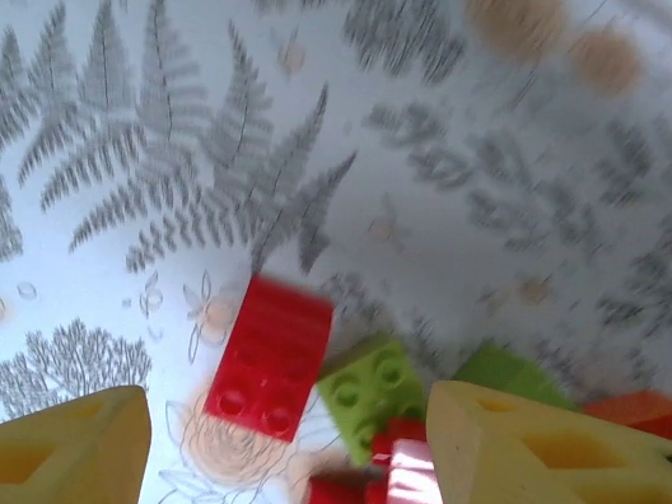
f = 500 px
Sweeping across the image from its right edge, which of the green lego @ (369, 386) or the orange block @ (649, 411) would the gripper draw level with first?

the orange block

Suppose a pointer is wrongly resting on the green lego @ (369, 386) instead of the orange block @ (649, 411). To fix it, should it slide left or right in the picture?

right

